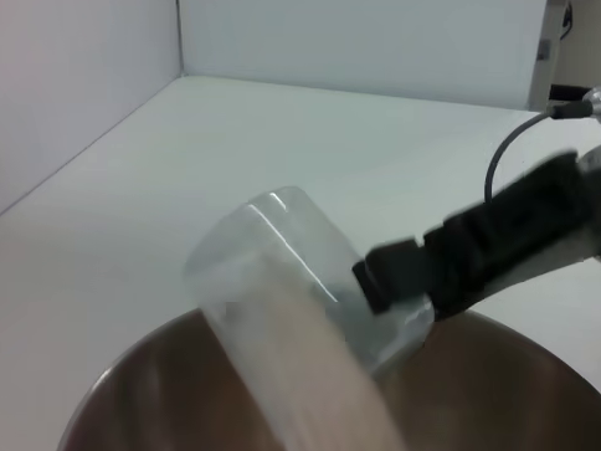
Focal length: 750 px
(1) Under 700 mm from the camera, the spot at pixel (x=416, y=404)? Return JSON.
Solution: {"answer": true}
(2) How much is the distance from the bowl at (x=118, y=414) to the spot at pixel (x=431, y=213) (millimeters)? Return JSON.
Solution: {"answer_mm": 360}
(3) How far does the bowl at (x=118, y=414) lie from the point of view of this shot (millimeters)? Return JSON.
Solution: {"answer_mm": 330}
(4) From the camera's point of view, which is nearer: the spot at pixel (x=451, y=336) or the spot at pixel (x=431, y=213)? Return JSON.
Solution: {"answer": "spot at pixel (x=451, y=336)"}
